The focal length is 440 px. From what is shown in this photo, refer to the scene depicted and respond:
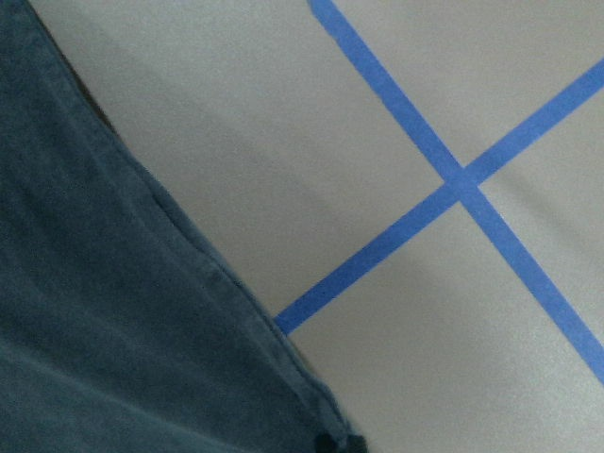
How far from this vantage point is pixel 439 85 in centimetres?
19.4

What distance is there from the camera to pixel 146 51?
19.8 cm

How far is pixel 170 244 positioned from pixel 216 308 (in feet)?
0.110

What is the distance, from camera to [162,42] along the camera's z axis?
198 mm

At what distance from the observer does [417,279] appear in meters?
0.195

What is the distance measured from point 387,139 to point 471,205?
0.156 feet

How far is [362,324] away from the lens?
196mm

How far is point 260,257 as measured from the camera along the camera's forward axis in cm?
19.7

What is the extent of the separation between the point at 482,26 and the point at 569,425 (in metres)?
0.182

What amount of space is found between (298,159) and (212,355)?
0.093 m

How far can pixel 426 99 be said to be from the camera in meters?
0.194

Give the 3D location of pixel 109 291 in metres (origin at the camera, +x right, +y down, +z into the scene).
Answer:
(-0.083, 0.028, 0.186)

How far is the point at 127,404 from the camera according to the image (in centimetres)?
18.2

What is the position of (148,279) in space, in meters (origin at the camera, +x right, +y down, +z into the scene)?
(-0.066, 0.023, 0.185)

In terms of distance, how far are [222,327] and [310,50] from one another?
128mm

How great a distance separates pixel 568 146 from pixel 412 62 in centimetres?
7.8

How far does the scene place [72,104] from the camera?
0.191m

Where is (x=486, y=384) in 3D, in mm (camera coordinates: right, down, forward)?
(82, 71, 195)
